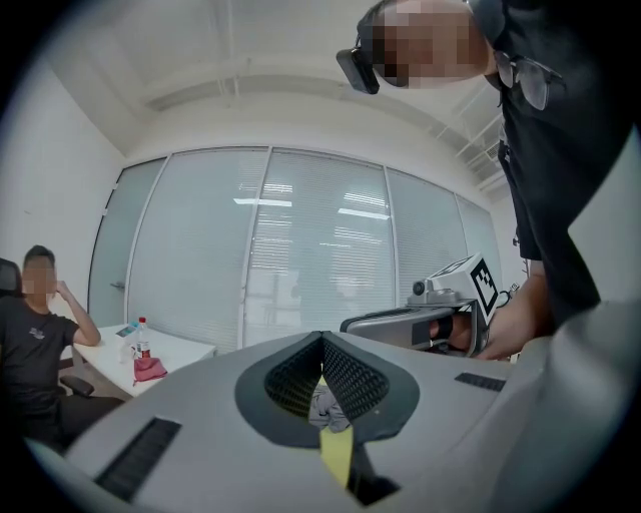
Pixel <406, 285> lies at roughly 109.3 cm from the camera.
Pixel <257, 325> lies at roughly 89.5 cm from the camera.
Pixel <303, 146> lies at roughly 116.2 cm from the camera.
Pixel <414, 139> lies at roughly 143.8 cm from the camera.
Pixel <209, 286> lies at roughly 87.4 cm from the camera.
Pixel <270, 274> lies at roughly 96.8 cm from the camera.
